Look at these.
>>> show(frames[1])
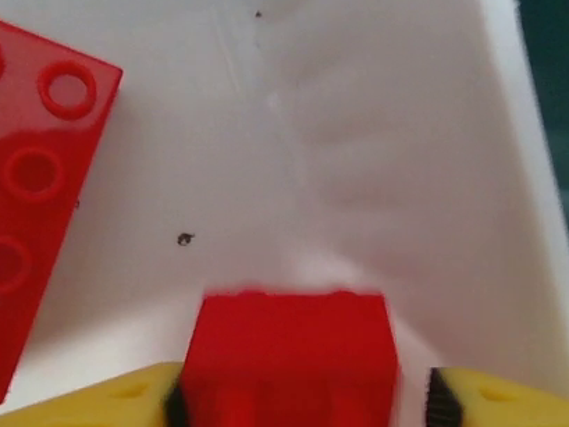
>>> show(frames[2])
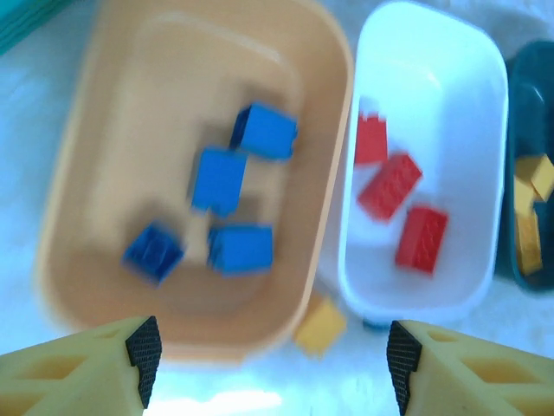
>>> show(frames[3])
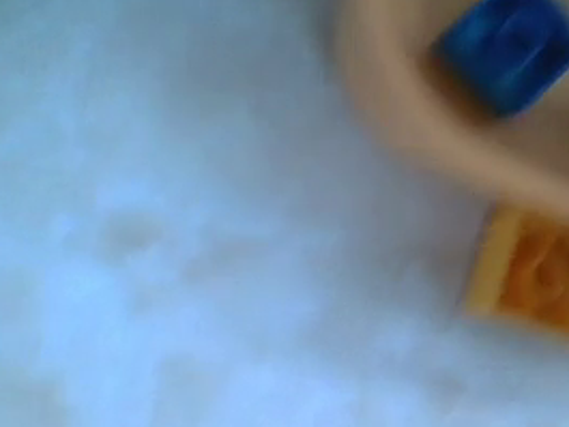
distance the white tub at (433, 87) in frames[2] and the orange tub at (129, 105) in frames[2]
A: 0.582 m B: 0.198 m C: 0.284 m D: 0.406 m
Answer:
C
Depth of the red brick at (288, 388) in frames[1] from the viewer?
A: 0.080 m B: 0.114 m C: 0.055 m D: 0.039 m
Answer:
A
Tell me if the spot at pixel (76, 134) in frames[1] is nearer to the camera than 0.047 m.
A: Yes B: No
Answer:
B
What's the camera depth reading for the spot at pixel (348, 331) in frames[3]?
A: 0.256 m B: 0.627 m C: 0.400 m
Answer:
A
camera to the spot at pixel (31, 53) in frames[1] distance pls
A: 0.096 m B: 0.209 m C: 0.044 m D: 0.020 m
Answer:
A
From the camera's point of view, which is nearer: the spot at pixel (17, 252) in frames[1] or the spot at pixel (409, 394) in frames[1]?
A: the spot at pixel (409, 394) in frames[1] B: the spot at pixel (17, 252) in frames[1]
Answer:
B
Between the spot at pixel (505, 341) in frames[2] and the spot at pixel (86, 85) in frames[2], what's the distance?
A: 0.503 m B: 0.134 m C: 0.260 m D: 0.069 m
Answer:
A
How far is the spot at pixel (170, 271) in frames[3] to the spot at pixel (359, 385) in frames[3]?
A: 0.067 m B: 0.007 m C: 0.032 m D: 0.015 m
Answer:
A
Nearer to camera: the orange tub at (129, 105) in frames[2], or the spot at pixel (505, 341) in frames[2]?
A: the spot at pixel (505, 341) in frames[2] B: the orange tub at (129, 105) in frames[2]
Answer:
B
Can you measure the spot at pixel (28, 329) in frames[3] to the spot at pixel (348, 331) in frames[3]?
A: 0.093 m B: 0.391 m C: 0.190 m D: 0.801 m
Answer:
A
